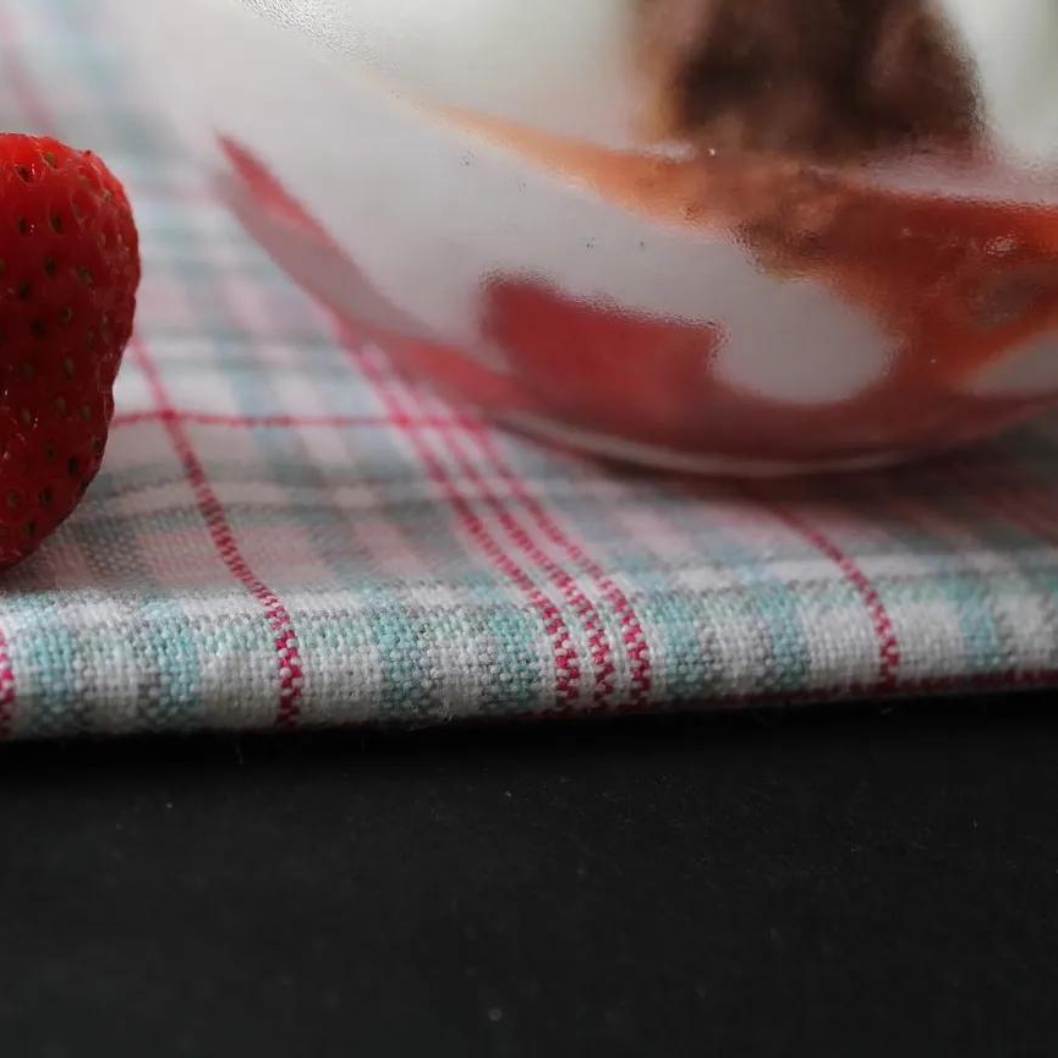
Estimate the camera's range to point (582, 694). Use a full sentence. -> Point (582, 694) has a depth from the camera of 10.9 inches.
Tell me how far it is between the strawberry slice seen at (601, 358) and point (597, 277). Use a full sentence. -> The Euclidean distance from the strawberry slice seen at (601, 358) to point (597, 277) measures 0.5 inches.
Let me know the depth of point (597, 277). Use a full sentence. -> Point (597, 277) sits 11.2 inches from the camera.
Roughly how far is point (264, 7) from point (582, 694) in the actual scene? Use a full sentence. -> The real-world distance between point (264, 7) and point (582, 694) is approximately 2.5 inches.
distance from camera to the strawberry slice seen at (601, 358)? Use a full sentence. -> From where the picture was taken, the strawberry slice seen at (601, 358) is about 11.6 inches away.
